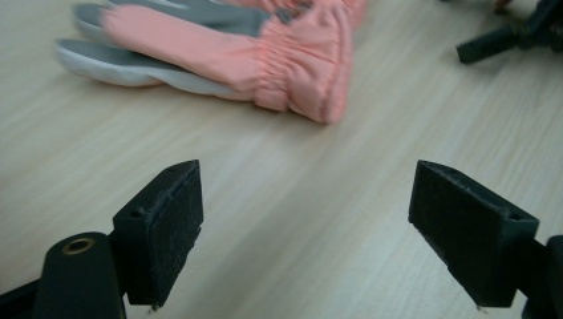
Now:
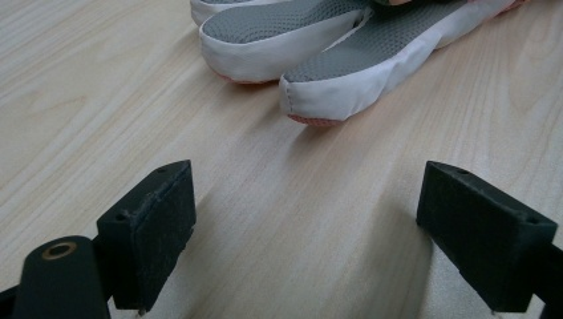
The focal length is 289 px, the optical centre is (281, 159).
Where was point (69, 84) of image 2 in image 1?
hidden
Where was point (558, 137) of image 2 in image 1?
hidden
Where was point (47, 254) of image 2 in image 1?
on the gripper
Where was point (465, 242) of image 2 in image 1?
on the gripper
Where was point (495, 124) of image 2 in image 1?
hidden
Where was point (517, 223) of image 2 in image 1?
on the gripper
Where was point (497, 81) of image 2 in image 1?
hidden
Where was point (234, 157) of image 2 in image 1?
[282, 247]
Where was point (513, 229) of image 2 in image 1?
on the gripper
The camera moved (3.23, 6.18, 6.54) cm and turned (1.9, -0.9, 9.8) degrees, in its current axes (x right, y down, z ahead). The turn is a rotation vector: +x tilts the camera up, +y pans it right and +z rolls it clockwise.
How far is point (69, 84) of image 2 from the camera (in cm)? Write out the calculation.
In image 1: hidden, so can't triangulate
Estimated depth ~ 13.4 cm
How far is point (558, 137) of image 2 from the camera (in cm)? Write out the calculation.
In image 1: hidden, so can't triangulate
Estimated depth ~ 12.3 cm
